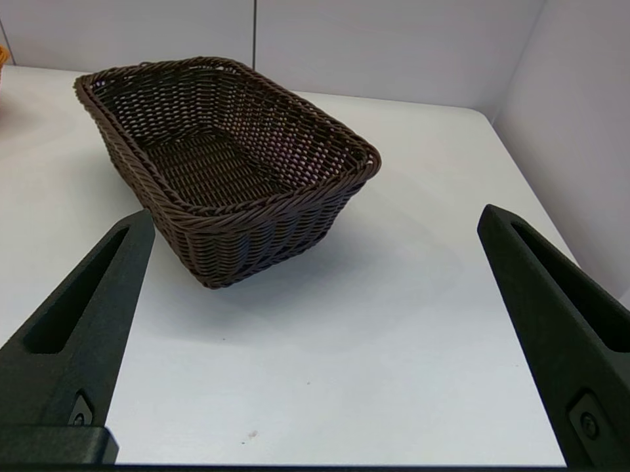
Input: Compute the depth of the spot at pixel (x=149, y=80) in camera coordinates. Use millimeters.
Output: 542 millimeters
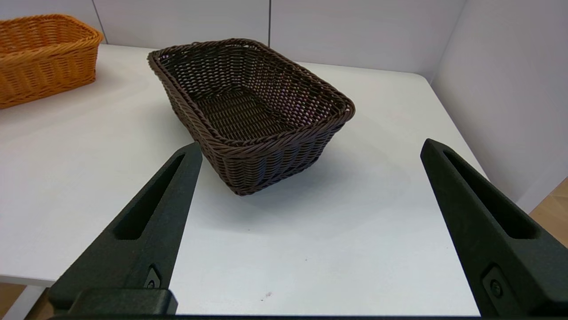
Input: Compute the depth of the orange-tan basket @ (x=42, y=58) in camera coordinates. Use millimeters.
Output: 541 millimeters
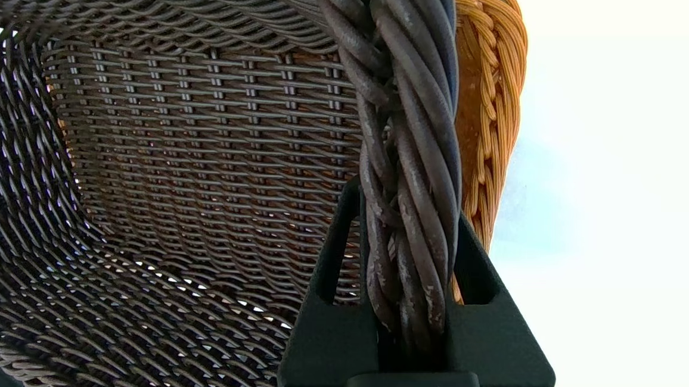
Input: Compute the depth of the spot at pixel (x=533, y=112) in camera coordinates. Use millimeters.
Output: 360 millimeters
